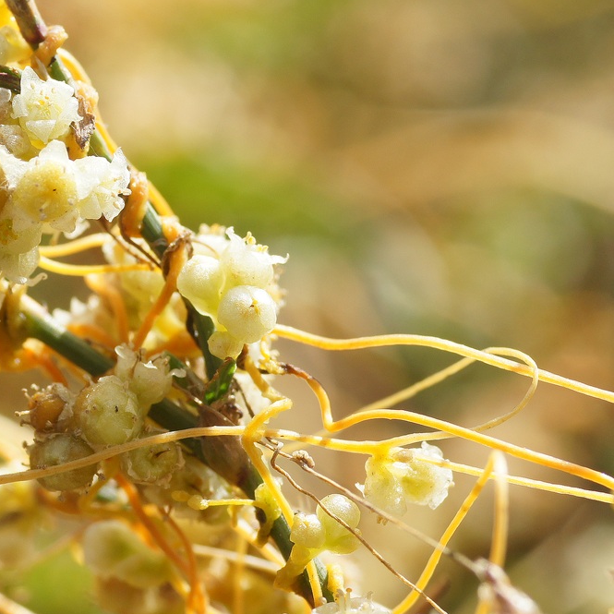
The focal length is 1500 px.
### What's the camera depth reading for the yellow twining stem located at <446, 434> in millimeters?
It's 58 millimetres away.

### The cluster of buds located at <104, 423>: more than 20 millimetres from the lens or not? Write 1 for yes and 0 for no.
1

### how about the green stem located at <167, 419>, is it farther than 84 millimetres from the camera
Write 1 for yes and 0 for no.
0

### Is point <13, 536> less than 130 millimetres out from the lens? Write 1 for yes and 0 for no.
1

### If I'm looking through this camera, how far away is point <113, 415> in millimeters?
It's about 56 millimetres away.

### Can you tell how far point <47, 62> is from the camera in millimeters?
About 58 millimetres from the camera.

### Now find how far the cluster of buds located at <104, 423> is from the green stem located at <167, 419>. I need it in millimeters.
That's roughly 4 millimetres.

